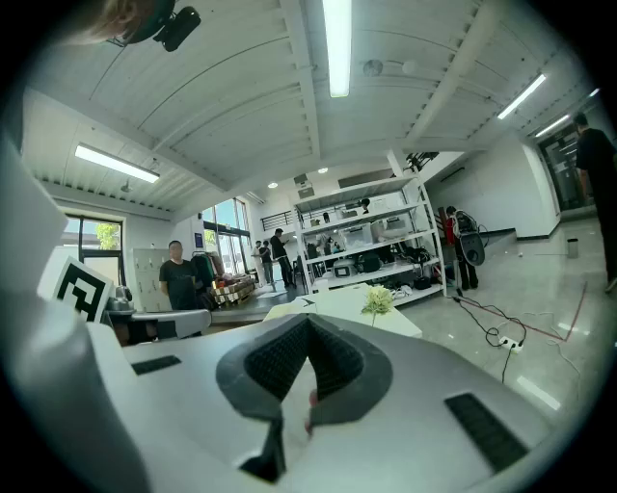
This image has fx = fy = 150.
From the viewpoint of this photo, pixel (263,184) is 257 cm away.
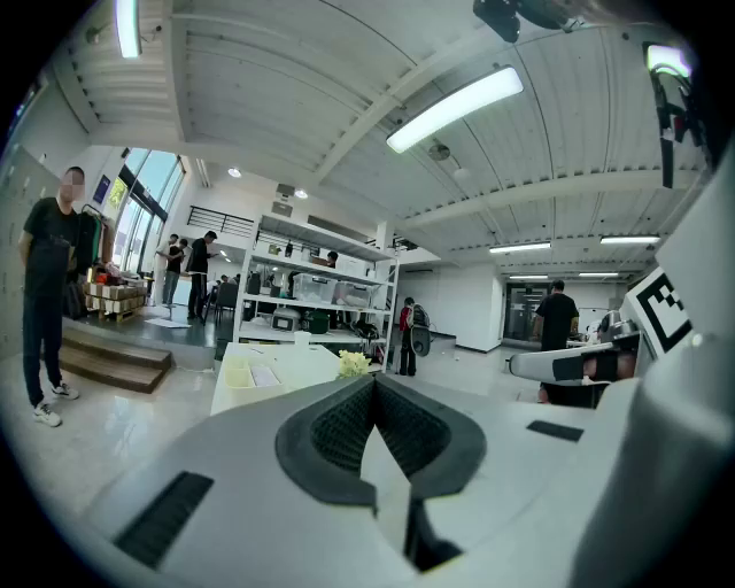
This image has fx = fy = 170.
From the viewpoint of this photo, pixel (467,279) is 514 cm away.
